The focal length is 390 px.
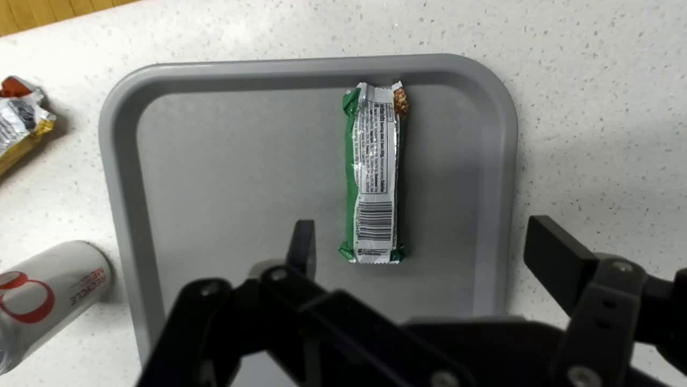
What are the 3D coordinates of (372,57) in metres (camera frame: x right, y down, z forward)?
(0.017, -0.091, 0.271)

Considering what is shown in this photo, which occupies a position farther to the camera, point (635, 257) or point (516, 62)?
point (635, 257)

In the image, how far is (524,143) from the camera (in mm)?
297

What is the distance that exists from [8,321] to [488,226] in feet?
1.064

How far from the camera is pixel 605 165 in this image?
0.298 meters

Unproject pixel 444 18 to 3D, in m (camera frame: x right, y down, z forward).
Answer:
(0.068, -0.121, 0.277)

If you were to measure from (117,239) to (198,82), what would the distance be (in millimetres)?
140

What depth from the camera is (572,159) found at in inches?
11.74

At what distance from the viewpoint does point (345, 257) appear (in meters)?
0.322

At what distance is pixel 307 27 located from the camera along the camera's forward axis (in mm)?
282

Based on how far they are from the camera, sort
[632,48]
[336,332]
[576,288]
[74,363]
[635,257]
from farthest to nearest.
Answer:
[74,363], [635,257], [632,48], [576,288], [336,332]

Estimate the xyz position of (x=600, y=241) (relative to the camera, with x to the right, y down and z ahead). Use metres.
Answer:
(0.203, 0.042, 0.313)

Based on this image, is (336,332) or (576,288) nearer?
(336,332)

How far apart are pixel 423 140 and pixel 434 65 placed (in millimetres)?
55

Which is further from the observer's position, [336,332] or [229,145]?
[229,145]

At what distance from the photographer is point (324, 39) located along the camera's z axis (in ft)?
0.929

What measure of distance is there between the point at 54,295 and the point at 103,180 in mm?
92

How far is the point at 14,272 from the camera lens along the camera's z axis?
0.874 feet

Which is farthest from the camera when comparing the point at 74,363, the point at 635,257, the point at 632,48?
the point at 74,363

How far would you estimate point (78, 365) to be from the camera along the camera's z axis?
360 mm

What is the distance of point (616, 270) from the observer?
10.9 cm

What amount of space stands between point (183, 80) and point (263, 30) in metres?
0.067

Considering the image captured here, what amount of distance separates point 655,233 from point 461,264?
15.3cm
